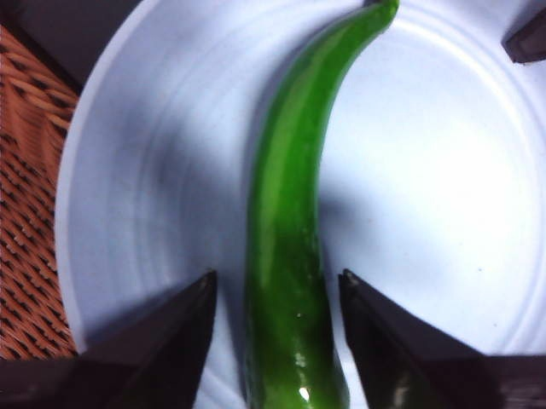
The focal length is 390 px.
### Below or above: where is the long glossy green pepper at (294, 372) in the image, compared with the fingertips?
below

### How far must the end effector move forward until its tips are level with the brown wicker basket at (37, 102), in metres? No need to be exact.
0.05

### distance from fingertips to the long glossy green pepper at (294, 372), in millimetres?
33

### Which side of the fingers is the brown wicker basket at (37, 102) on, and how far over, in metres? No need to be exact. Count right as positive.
-0.10

